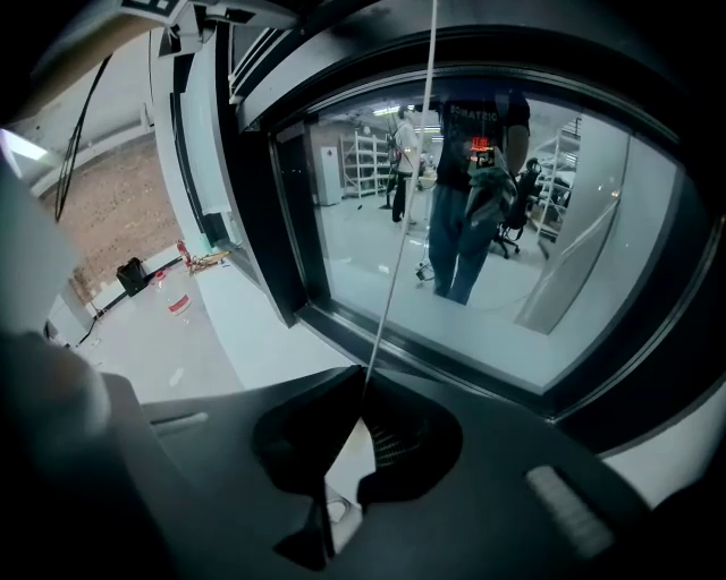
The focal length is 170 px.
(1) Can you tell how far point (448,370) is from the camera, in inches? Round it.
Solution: Depth: 20in.
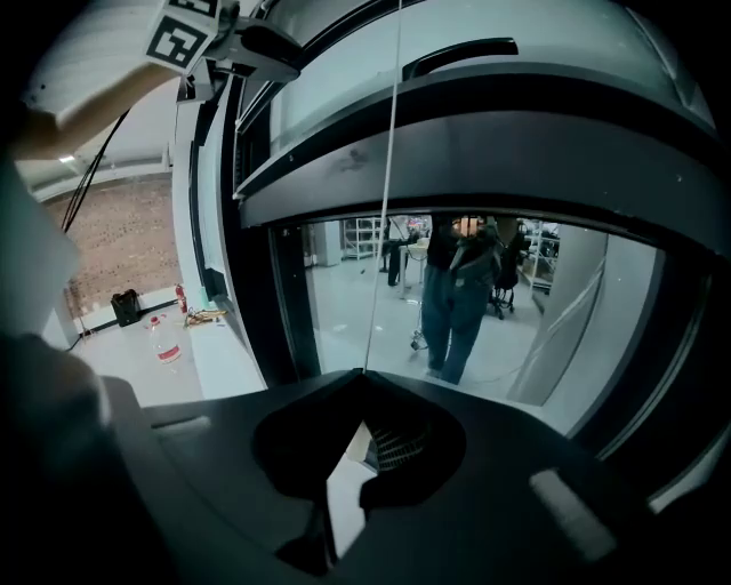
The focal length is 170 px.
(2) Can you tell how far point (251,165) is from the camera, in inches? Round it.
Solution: Depth: 15in.
